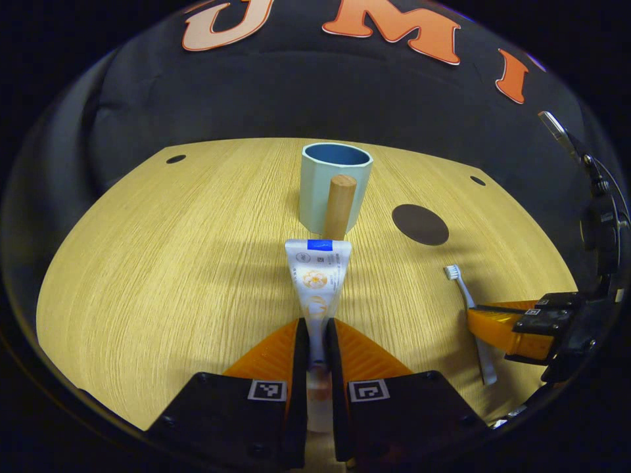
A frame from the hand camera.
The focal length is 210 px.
estimated depth of the surface at (451, 242) (centimetres):
26.7
the surface at (396, 109) depth beyond the surface at (256, 286) (centimetres):
24.5
the surface at (191, 136) z-depth (centimetres):
50.2
